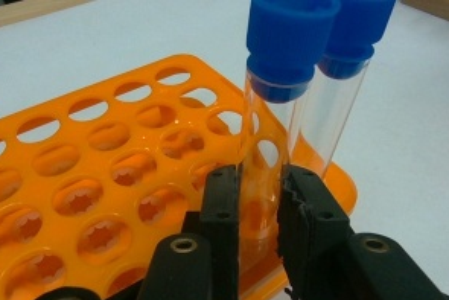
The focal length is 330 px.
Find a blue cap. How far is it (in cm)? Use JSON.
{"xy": [289, 23], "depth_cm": 5.2}
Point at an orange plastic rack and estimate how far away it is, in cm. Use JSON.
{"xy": [49, 194], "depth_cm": 12.0}
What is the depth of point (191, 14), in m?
0.313
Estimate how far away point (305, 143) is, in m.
0.086
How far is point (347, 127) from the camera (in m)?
0.217
